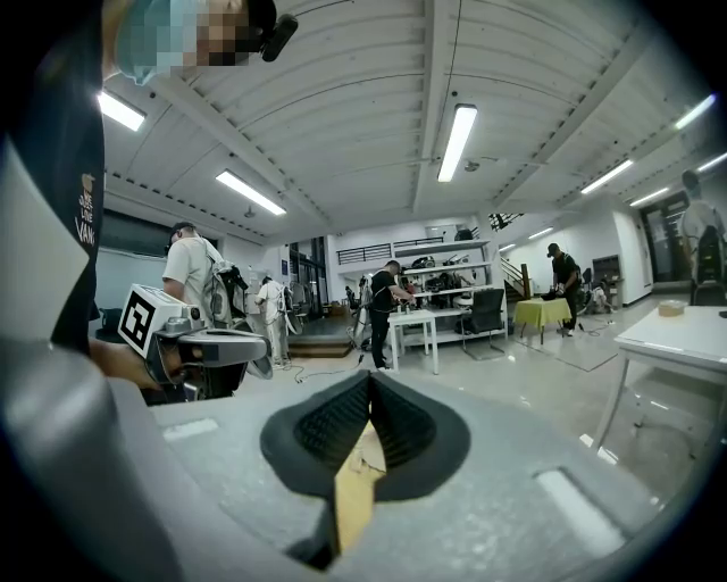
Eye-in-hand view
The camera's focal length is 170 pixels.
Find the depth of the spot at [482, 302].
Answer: 219.2 centimetres or so.
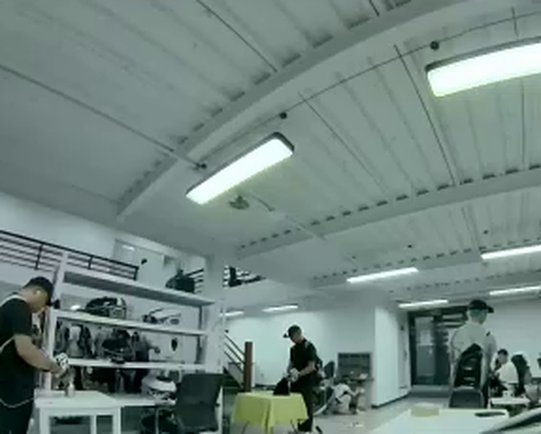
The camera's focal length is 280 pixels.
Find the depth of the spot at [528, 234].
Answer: 335.8 centimetres or so.
